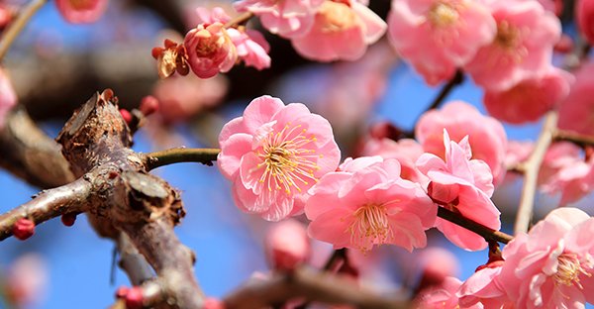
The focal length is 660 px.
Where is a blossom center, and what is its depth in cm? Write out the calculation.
Pixel: (288, 159)
Edges: (278, 189), (299, 125)
Span in the image = sqrt((299 - 278)^2 + (189 - 125)^2) = 67 px
Real span: about 1.4 cm
Distance from the camera = focal length * real span / span in the image = 660 * 1.4 / 67 = 13.8 cm
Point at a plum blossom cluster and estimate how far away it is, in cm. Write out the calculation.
Pixel: (212, 48)
Edges: (153, 56), (265, 40)
Span in the image = sqrt((265 - 153)^2 + (56 - 40)^2) = 113 px
Real span: about 2.4 cm
Distance from the camera = focal length * real span / span in the image = 660 * 2.4 / 113 = 14.0 cm
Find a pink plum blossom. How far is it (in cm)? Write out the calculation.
Pixel: (369, 207)
Edges: (307, 202), (436, 212)
Span in the image = sqrt((436 - 307)^2 + (212 - 202)^2) = 129 px
Real span: about 2.6 cm
Distance from the camera = focal length * real span / span in the image = 660 * 2.6 / 129 = 13.3 cm
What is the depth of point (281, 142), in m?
0.143
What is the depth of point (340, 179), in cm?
12.9
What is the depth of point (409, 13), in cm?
18.9
